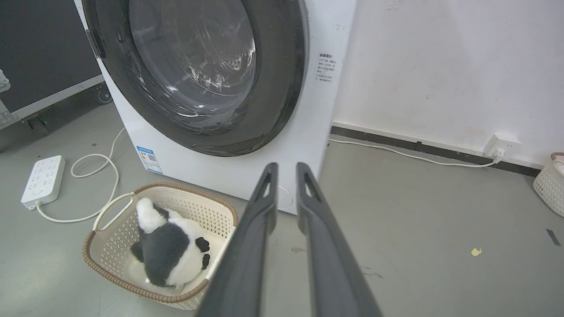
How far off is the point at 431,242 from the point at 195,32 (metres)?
0.848
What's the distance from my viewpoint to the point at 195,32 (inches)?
18.0
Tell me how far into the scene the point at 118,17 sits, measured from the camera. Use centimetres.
43.8
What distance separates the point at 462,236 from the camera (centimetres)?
65.8
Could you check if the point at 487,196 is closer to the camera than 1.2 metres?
yep
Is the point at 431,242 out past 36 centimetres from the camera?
yep
